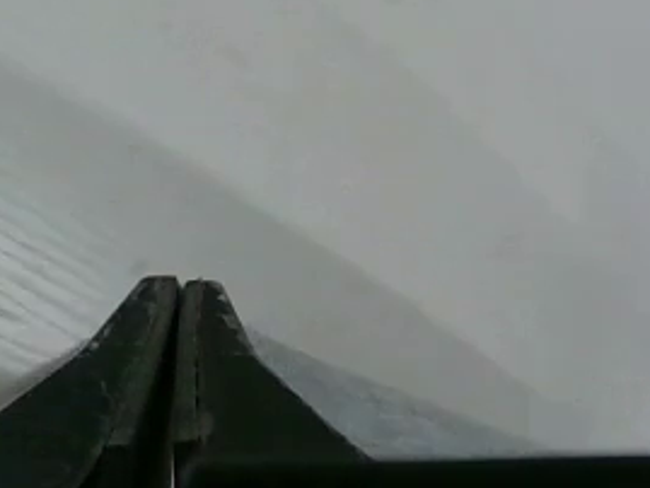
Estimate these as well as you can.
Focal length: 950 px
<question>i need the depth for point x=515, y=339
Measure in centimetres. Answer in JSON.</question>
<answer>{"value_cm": 47}</answer>
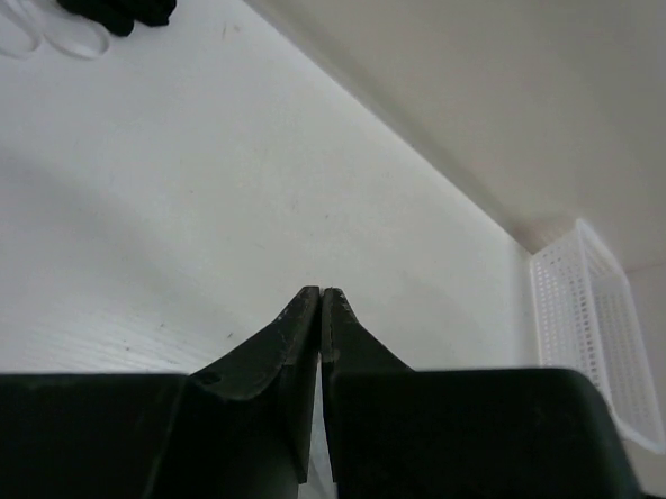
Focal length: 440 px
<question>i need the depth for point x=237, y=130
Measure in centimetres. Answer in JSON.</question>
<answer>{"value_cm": 42}</answer>
